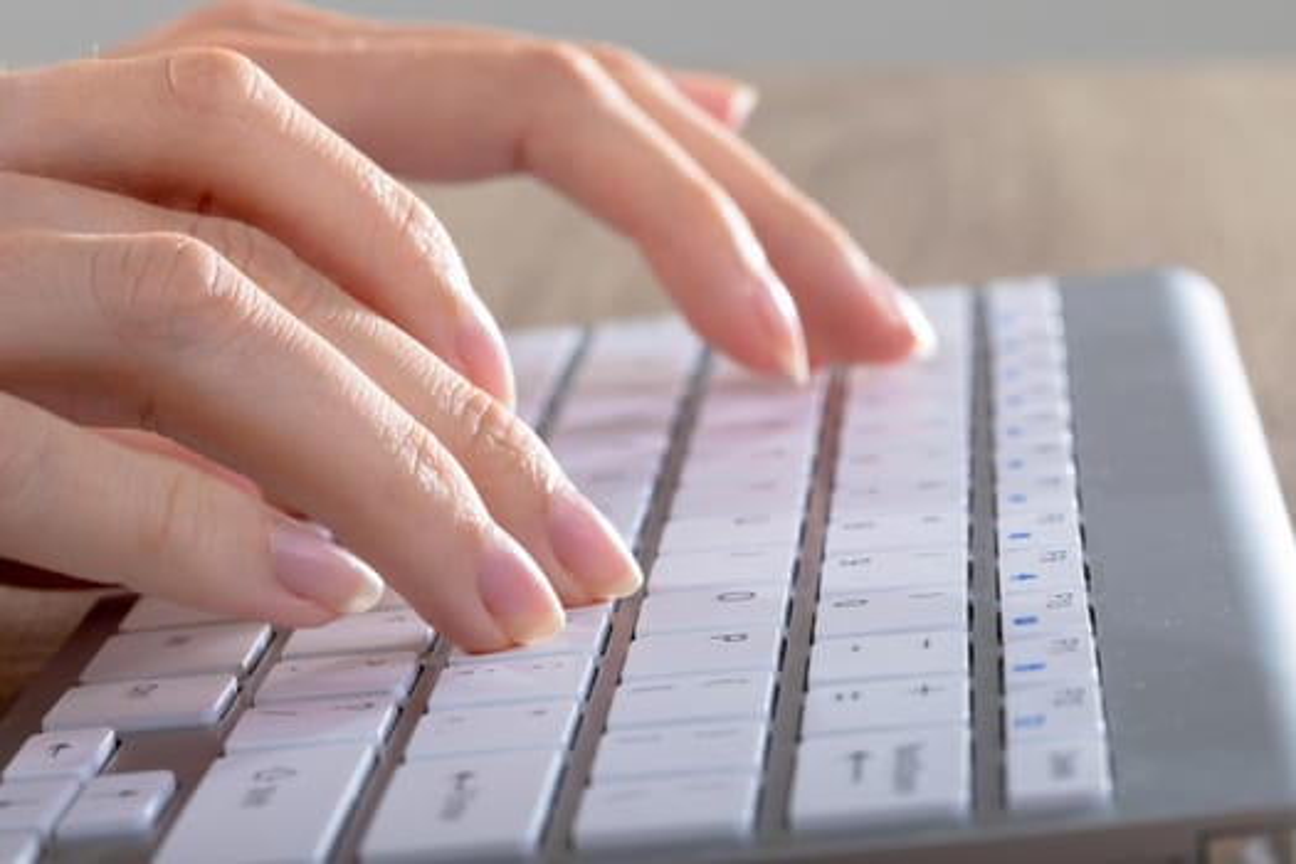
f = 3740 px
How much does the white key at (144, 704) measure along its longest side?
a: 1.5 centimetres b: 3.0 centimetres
a
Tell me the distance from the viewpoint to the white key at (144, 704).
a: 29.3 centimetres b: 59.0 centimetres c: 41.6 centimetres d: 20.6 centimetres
a
